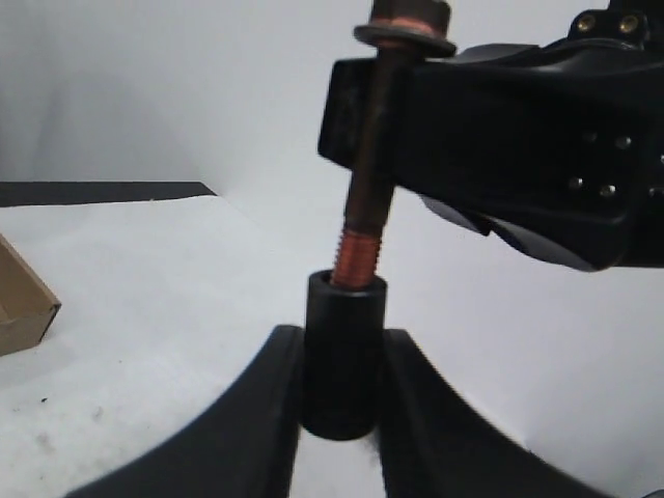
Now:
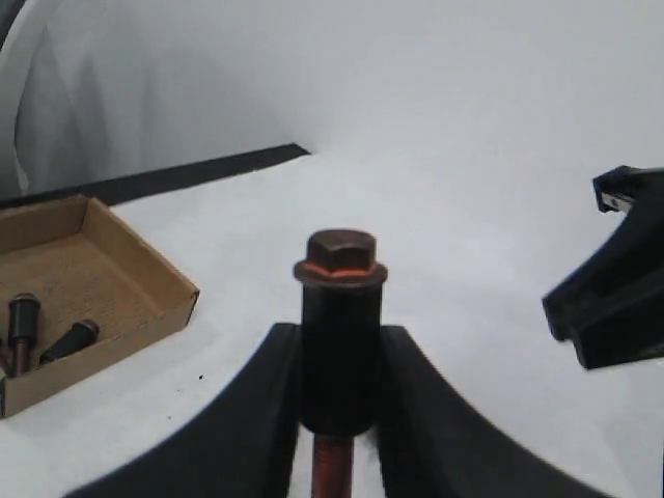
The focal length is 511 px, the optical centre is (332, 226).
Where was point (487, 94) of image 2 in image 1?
hidden
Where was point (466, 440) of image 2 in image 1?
on the gripper
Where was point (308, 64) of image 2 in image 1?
[224, 106]
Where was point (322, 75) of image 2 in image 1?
[236, 118]
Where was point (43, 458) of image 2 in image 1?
out of view
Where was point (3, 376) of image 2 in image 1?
out of view
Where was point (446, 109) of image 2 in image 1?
hidden
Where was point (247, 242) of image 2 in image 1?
[129, 267]
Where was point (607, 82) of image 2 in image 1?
hidden
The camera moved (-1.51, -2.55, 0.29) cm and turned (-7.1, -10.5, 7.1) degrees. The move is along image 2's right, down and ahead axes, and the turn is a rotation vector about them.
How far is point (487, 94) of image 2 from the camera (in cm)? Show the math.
Same point in image 1: hidden, so can't triangulate
Depth by eye ≈ 67.2 cm
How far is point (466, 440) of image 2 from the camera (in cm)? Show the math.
Same point in image 1: it moves with the camera, so can't triangulate
Depth by eye ≈ 7.2 cm
